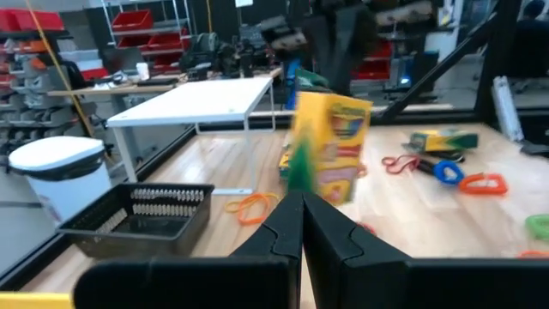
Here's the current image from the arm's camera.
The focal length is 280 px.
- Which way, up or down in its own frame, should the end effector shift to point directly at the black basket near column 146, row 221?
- Move down.
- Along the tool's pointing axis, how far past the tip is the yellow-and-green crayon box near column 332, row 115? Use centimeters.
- About 11.7 cm.
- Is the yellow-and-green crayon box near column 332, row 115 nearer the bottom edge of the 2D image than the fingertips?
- No.
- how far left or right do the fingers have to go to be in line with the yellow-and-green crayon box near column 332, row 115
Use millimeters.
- Something like 32 mm to the right.
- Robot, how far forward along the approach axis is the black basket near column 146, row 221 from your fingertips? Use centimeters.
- 24.9 cm in the pointing direction.
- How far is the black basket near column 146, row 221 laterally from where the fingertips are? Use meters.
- About 0.201 m to the left.
